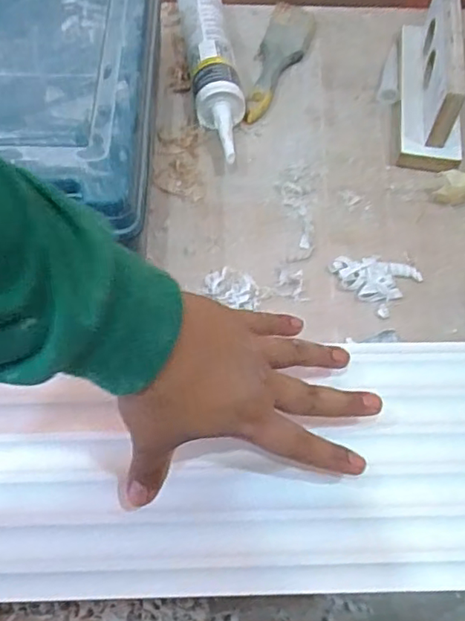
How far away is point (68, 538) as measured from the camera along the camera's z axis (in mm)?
378

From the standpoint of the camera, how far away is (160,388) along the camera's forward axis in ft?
1.00

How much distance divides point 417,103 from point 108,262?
44.1 centimetres

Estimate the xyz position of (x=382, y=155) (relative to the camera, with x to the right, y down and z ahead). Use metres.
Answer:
(0.148, -0.154, 0.588)

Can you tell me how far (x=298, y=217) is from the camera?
1.790ft

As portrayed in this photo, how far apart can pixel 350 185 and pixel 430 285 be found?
0.414ft

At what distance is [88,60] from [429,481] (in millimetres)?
409

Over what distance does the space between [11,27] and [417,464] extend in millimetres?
472

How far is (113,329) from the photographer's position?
0.27 meters

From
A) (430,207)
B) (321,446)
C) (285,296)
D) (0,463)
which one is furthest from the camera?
(430,207)

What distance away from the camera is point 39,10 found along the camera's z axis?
0.51 meters

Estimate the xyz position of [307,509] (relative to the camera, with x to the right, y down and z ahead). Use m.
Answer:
(0.050, 0.132, 0.390)

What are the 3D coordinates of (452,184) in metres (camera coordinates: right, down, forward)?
(0.202, -0.115, 0.544)

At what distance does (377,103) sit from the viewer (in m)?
0.63

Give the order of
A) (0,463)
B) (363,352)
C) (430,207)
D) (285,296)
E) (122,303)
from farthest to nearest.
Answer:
(430,207)
(285,296)
(363,352)
(0,463)
(122,303)

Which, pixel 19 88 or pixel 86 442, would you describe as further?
pixel 19 88

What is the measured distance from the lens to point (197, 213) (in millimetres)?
549

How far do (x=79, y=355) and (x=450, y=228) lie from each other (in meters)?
0.40

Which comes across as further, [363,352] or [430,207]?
[430,207]

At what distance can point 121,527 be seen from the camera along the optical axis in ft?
1.26

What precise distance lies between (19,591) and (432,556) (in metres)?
0.26

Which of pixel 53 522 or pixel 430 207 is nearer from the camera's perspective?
pixel 53 522

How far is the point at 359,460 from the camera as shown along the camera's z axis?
0.38 m
